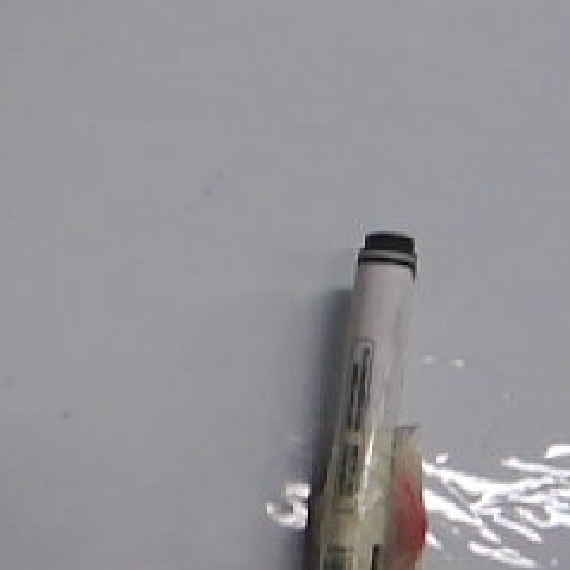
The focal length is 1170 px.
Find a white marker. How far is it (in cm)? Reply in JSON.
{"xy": [351, 506], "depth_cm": 28.9}
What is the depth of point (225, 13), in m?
0.326
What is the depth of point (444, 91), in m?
0.325
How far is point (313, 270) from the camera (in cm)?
31.8
